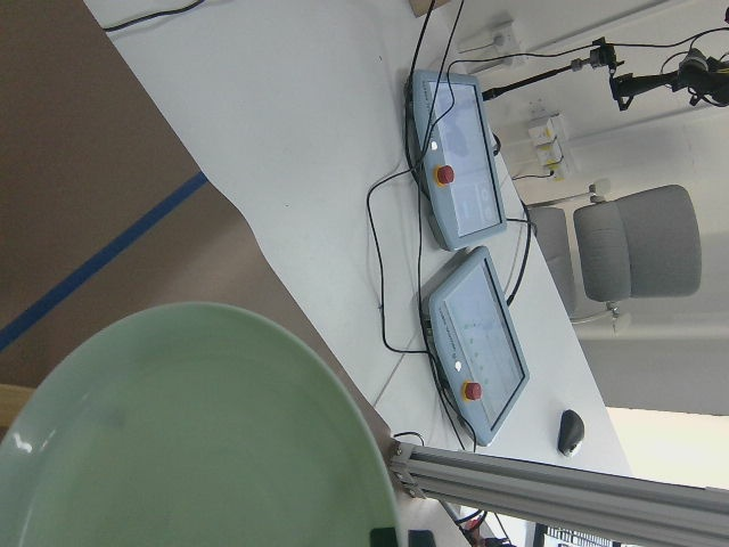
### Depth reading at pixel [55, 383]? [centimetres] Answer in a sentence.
Pixel [55, 383] has a depth from the camera of 20.2 cm.

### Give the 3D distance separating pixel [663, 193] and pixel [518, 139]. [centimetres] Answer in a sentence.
The distance from pixel [663, 193] to pixel [518, 139] is 67.0 cm.

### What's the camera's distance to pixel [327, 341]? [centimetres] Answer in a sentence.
The depth at pixel [327, 341] is 69.5 cm.

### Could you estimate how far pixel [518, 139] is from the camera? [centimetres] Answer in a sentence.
Pixel [518, 139] is at a depth of 242.5 cm.

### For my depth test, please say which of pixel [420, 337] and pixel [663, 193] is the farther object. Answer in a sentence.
Of the two, pixel [420, 337] and pixel [663, 193], the farther is pixel [663, 193].

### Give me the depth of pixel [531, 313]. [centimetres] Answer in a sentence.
The z-distance from the camera to pixel [531, 313] is 115.2 cm.

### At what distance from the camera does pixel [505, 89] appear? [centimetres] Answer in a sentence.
In this image, the depth of pixel [505, 89] is roughly 114.8 cm.

